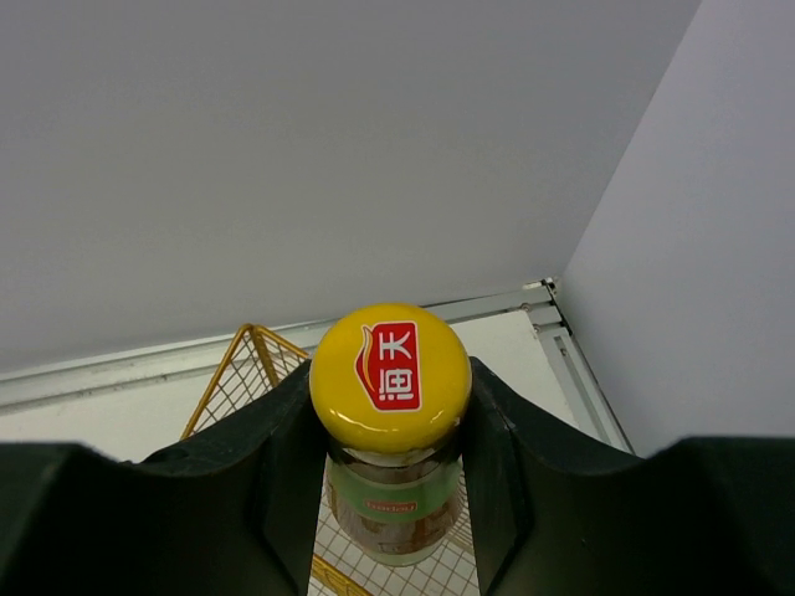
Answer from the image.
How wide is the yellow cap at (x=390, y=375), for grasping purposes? About 33 mm
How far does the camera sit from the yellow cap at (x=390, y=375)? About 99 mm
